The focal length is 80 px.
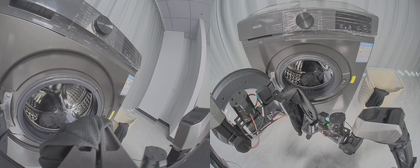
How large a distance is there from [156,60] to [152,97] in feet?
3.560

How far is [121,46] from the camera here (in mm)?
267

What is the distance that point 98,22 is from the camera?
6.81 inches

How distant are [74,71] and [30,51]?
0.405 ft

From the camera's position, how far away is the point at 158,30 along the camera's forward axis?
1735 mm

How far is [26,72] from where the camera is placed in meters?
0.132

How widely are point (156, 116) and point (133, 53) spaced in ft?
7.962

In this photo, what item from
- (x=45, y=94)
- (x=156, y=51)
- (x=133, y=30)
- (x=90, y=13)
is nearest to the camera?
(x=90, y=13)

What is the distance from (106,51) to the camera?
240 mm

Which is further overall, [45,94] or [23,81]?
[45,94]

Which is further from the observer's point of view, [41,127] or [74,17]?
[41,127]

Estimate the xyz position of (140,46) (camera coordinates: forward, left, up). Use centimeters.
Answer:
(131.6, -66.6, 67.5)

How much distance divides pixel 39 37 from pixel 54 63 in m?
0.074

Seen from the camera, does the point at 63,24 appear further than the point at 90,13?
No

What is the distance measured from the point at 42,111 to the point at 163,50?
3.138 meters

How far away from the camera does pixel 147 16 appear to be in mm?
1210

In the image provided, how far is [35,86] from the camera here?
0.502ft

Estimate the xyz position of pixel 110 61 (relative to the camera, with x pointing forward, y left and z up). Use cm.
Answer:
(26.6, -2.0, 7.8)

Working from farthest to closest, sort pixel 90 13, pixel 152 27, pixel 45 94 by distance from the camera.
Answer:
pixel 152 27 → pixel 45 94 → pixel 90 13

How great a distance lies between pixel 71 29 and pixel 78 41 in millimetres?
36

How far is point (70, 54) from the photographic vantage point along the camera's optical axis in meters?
0.185

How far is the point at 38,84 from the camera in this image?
15.7 centimetres

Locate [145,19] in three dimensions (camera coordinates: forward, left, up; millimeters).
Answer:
(1190, -846, 1258)
